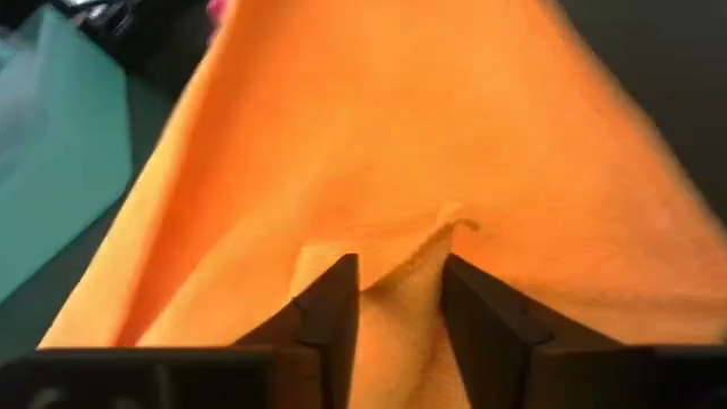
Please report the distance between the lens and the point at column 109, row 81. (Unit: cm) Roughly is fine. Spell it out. twenty-nine centimetres
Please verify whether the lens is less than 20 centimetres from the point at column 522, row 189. yes
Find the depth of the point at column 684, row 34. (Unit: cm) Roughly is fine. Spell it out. eleven centimetres
